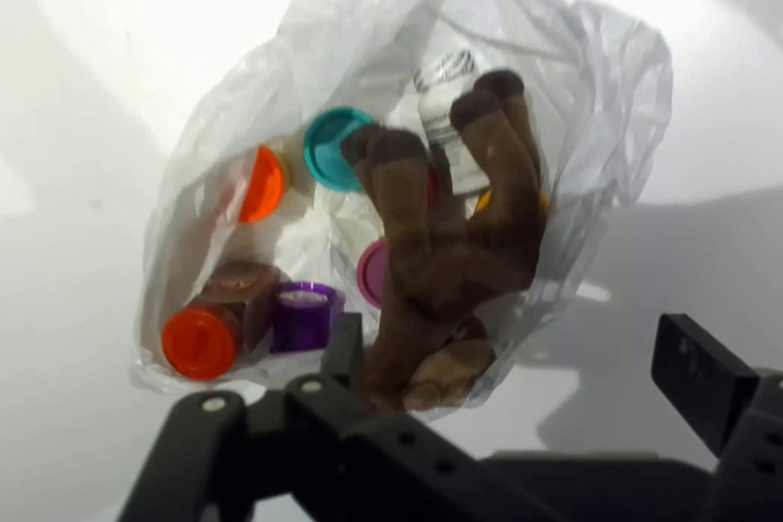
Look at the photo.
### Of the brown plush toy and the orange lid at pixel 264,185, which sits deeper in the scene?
orange lid

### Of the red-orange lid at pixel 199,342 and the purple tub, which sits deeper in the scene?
purple tub

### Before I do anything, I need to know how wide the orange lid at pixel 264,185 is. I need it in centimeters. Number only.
2.3

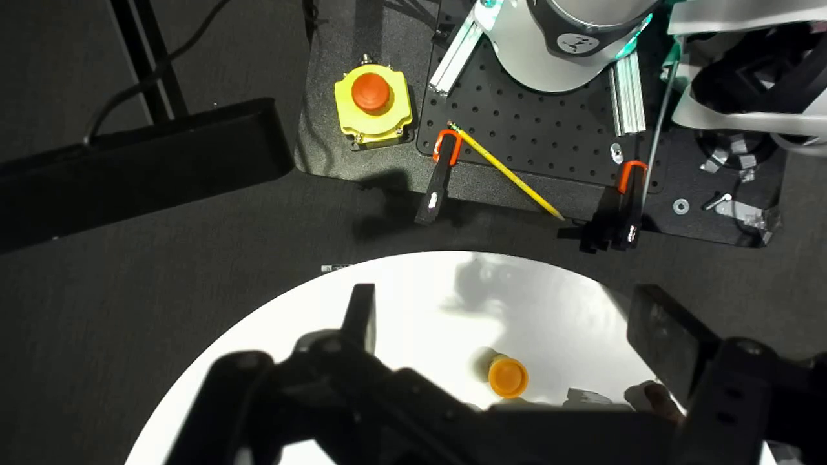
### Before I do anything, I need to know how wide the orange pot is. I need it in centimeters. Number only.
5.2

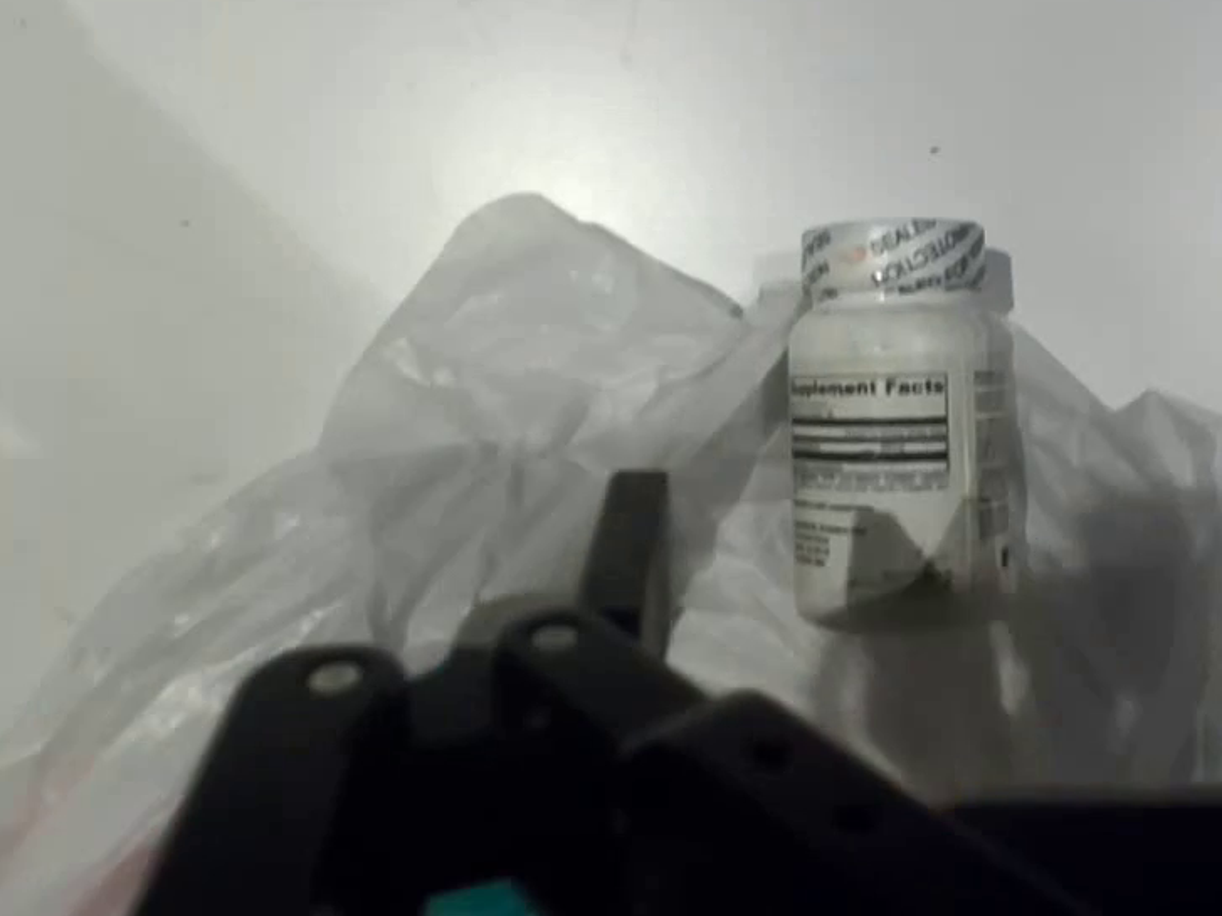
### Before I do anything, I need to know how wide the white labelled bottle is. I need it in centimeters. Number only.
4.7

